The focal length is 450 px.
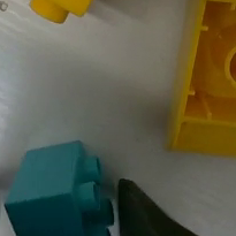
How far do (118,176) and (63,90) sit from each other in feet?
0.112

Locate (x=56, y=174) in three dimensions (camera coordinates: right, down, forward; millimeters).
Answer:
(-17, 16, 126)

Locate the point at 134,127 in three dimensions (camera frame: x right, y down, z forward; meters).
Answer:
(0.005, 0.003, 0.141)

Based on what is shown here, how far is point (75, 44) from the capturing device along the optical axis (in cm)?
13.1

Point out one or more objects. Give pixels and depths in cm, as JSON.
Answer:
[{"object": "table", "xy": [75, 89], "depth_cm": 13.7}]

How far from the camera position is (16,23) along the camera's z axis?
0.129 metres

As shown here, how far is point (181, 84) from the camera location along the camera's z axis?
118 mm

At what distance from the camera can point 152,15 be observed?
0.128 metres

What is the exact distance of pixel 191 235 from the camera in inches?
3.84

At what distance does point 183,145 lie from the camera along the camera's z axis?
0.404 ft

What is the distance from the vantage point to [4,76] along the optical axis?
135 millimetres

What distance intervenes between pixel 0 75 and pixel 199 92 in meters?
0.059

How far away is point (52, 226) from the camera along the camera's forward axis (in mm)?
119
